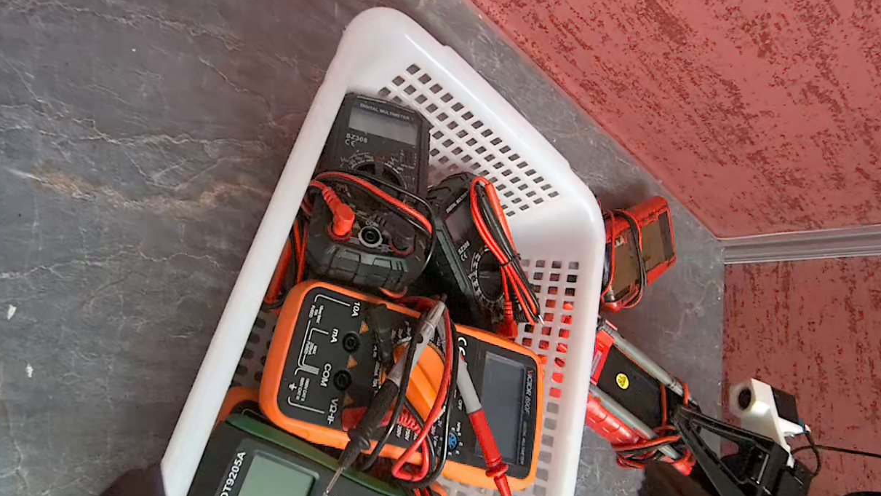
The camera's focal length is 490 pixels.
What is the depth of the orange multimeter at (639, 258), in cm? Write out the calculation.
True span: about 10.9 cm
Edges: (639, 300), (640, 204)
Apparent span = sqrt((640 - 639)^2 + (300 - 204)^2) = 96 px
Depth = focal length * true span / apparent span = 490 * 10.9 / 96 = 55.6 cm
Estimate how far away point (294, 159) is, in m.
0.237
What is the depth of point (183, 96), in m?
0.309
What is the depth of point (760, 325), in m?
0.796
